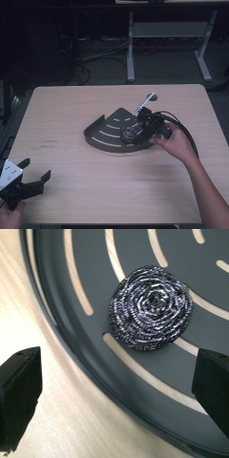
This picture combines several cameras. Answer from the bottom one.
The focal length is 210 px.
Prompt: In this image, is the steel scourer at <152, 307> narrower than 4 cm? Answer yes or no.
Response: no

